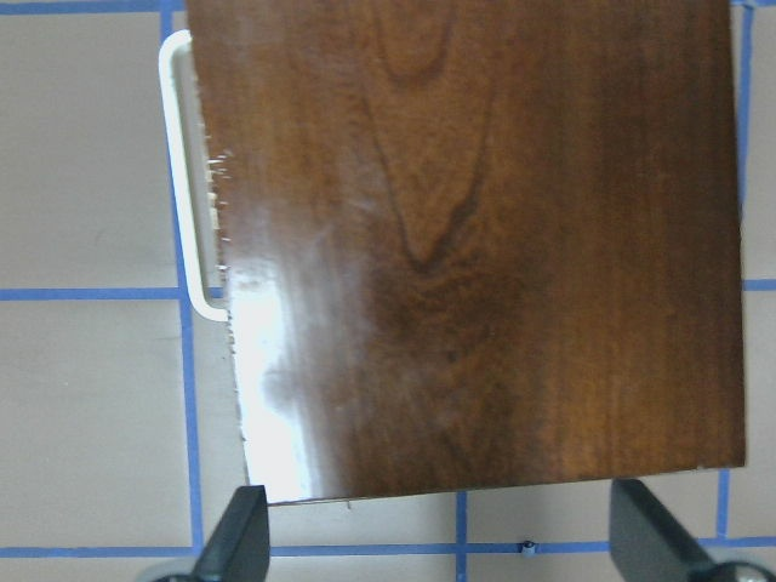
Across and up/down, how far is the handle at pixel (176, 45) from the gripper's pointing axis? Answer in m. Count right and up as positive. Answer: [-0.136, 0.179]
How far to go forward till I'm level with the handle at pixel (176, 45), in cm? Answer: 18.0
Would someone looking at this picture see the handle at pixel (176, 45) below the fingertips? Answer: no
